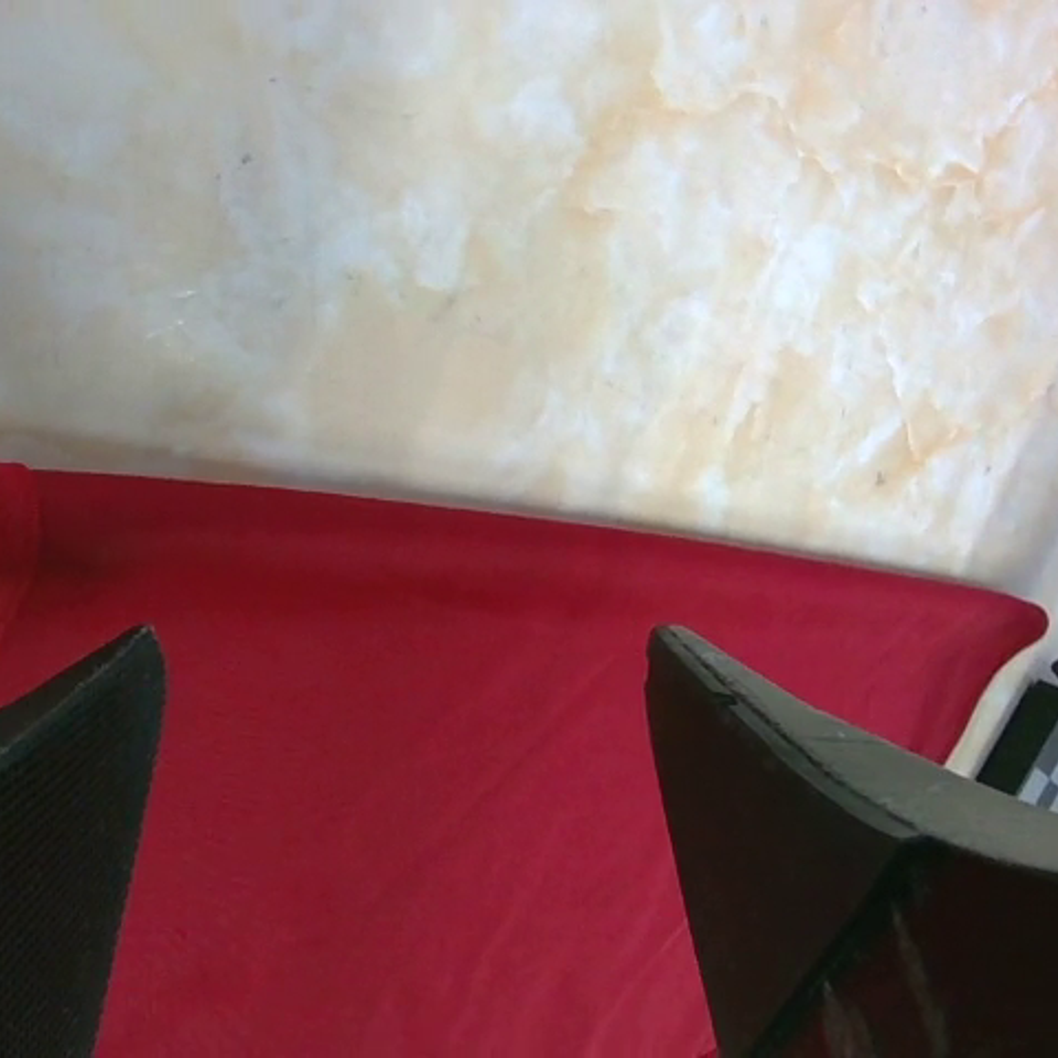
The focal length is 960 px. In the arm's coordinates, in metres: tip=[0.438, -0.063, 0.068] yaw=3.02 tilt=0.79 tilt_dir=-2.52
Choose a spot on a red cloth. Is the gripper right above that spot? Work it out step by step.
Red cloth: pixel (406, 898)
Where the gripper would land: (264, 561)
Offset right in the picture: about 0.041 m
Offset up in the picture: about -0.111 m
Picture right, in the arm's axes = (cos(yaw), sin(yaw)) = (cos(3.02), sin(3.02)) = (-0.993, 0.121)
Picture up, in the arm's axes = (-sin(yaw), cos(yaw)) = (-0.121, -0.993)
Move = offset right * picture right + offset up * picture up = 0.041 * (-0.993, 0.121) + (-0.111) * (-0.121, -0.993) = (-0.027, 0.115) m
New position = tip + move = (0.438, -0.063) + (-0.027, 0.115) = (0.411, 0.052) m
Distance to move = sqrt((-0.027)^2 + 0.115^2) = 0.118 m
Lined up (within 0.02 m)? 0.118 >= 0.02, so no
